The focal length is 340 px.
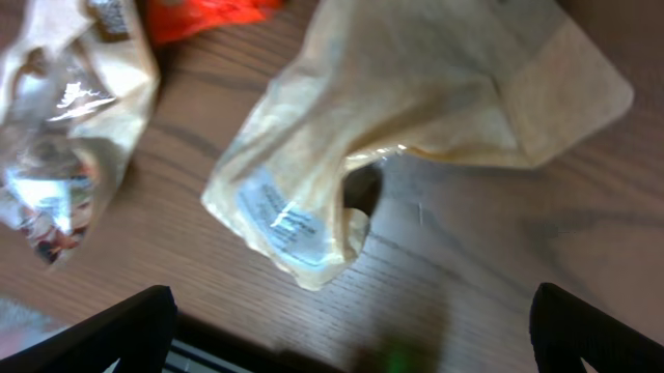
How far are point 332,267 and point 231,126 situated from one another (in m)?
0.12

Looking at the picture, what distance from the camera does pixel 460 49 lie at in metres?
0.17

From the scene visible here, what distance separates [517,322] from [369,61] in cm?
19.5

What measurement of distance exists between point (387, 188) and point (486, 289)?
0.312 ft

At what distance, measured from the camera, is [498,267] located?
21.8 centimetres

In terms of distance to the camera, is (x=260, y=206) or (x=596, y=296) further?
(x=596, y=296)

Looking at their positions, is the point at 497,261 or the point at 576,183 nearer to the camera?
the point at 576,183

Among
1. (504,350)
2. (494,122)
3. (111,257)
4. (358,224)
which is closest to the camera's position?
(494,122)

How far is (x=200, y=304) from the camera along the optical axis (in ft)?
0.90

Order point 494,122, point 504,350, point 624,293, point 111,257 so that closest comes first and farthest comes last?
point 494,122, point 624,293, point 504,350, point 111,257

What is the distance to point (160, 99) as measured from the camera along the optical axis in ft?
0.77

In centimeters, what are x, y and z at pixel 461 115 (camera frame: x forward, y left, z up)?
(15.6, -5.9, 3.3)

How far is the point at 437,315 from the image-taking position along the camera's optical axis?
23.5 centimetres

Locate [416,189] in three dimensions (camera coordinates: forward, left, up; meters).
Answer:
(0.216, -0.053, -0.001)

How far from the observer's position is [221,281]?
26.4 cm

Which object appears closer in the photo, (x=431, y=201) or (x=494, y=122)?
(x=494, y=122)

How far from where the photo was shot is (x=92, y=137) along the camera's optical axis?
0.23m

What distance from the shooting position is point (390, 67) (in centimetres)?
16.8

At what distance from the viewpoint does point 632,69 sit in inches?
7.03

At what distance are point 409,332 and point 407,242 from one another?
0.227 feet

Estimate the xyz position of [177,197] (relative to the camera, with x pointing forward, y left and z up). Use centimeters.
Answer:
(25.3, 11.8, -0.8)

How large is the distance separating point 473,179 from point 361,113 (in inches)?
3.53
